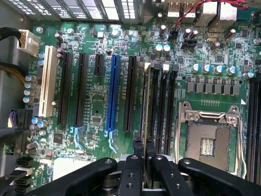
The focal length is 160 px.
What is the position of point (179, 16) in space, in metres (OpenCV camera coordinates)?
(0.059, -0.098, 0.188)

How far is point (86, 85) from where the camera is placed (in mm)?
200

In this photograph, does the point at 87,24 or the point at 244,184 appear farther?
the point at 87,24

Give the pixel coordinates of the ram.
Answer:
(146,101)

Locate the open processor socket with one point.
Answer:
(208, 143)

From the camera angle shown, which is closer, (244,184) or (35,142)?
(244,184)

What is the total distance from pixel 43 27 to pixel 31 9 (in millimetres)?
25

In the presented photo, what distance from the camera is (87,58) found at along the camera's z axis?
198 millimetres

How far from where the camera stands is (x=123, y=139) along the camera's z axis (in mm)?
196

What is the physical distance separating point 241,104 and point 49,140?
239 mm

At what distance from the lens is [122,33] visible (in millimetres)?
201

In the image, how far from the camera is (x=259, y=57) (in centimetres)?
18.8

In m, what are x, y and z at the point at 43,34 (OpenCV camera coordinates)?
(-0.113, -0.085, 0.207)

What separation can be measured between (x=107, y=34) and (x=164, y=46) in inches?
2.90

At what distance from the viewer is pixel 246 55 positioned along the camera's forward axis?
0.189 m

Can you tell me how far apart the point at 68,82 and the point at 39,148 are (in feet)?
0.301

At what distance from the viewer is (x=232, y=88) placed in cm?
18.3

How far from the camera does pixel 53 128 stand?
203mm
